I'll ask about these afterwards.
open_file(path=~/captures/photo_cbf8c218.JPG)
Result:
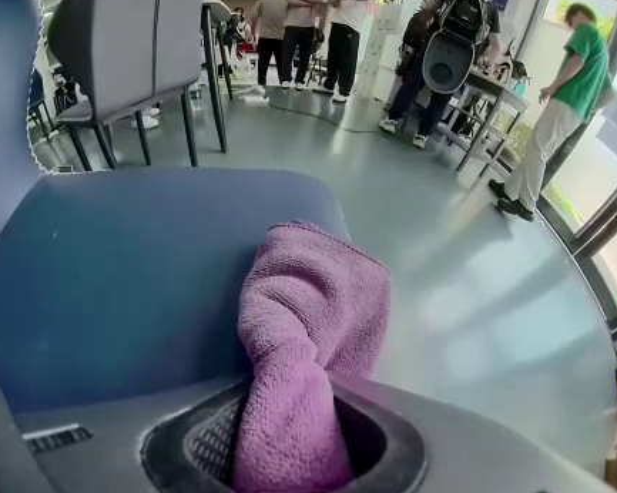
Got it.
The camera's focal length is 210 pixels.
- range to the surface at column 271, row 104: 1.74m
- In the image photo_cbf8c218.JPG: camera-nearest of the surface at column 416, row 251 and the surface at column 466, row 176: the surface at column 416, row 251
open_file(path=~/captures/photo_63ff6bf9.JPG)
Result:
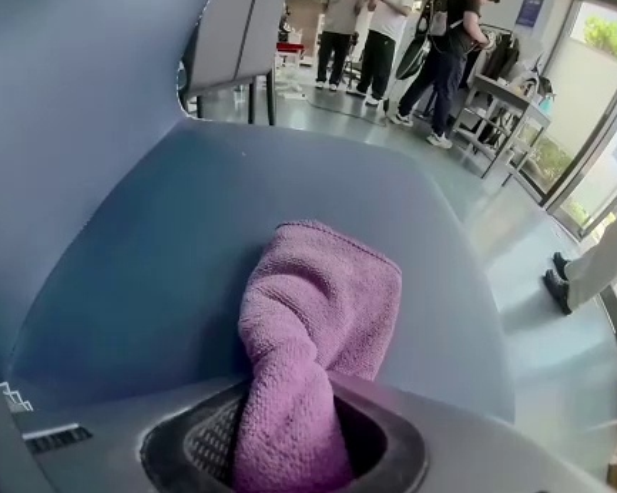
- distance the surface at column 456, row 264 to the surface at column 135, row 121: 0.36m
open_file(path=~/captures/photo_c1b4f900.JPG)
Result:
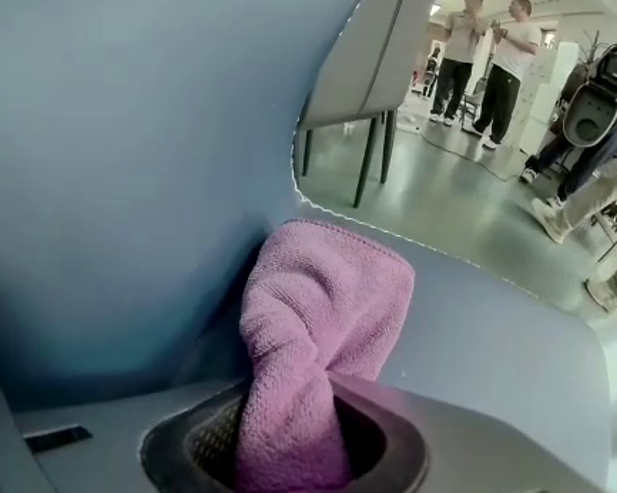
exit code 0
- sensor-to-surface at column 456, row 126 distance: 2.13m
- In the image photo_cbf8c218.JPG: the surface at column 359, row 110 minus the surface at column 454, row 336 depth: 1.51m
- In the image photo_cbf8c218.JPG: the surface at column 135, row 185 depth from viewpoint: 0.18m
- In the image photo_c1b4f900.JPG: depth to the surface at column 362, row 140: 1.46m
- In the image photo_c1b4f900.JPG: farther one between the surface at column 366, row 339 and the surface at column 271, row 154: the surface at column 271, row 154
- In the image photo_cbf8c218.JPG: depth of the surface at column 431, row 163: 1.49m
